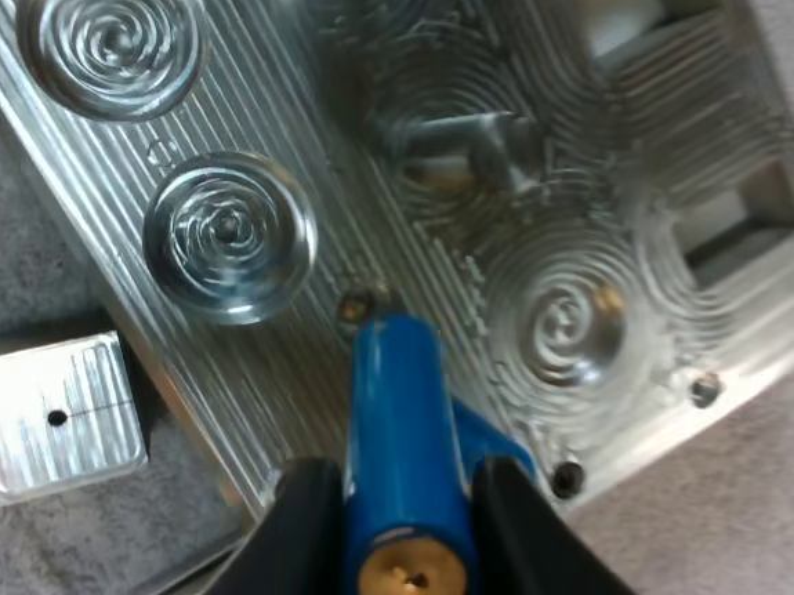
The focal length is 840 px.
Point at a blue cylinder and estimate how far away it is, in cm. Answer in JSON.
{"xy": [405, 492], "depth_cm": 9.8}
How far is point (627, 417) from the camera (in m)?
0.230
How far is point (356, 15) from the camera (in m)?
0.198
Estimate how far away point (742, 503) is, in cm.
31.5
